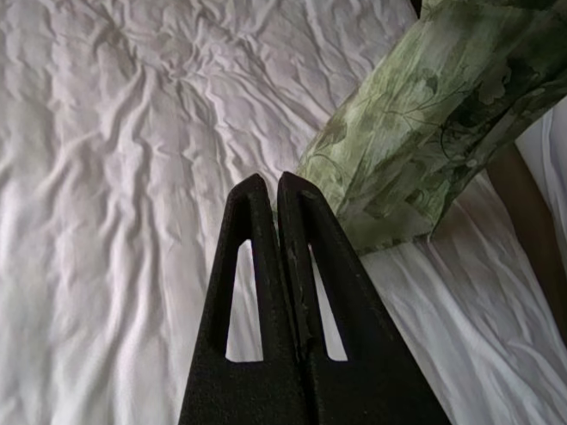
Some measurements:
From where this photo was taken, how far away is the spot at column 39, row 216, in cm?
61.8 centimeters.
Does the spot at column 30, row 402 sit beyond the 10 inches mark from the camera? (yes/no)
Yes.
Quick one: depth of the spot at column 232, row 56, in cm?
94.5 centimeters.
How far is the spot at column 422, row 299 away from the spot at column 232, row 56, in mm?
501 millimeters.
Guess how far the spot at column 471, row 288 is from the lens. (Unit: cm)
88.4 centimeters.
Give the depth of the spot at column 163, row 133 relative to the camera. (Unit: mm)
774 millimeters.
